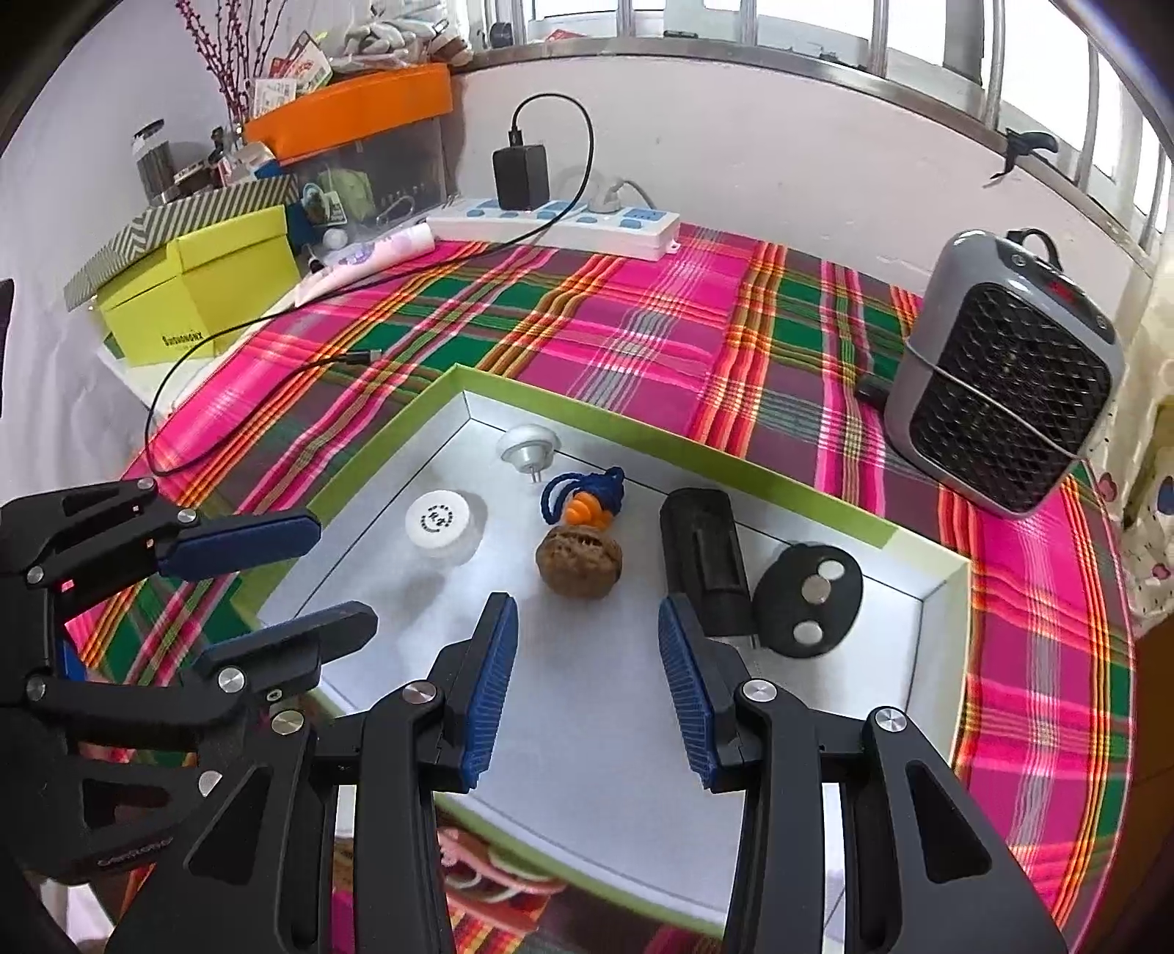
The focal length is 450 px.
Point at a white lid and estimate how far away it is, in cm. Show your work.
Position in the image: (438, 518)
Opposite edges: (409, 539), (466, 500)
Size in pixels = sqrt((466 - 409)^2 + (539 - 500)^2) = 69 px
True size ≈ 2.7 cm
Depth = focal length * true size / size in pixels = 450 * 2.7 / 69 = 17.6 cm
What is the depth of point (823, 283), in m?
0.333
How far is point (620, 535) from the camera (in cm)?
18.1
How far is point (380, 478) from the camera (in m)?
0.184
